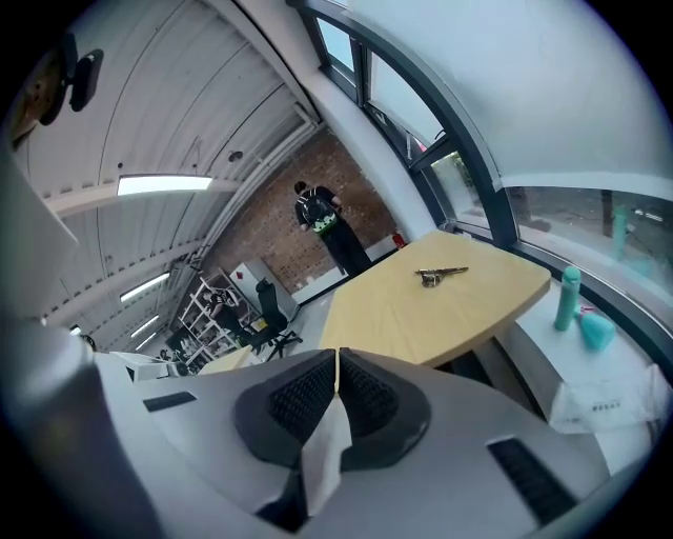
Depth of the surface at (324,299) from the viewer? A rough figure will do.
311 centimeters.
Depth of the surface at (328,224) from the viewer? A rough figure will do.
185 centimeters.
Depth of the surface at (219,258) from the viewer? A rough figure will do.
345 centimeters.
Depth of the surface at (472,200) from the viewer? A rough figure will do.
113 centimeters.
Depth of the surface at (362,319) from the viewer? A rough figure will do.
50 centimeters.
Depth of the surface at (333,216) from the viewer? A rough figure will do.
183 centimeters.
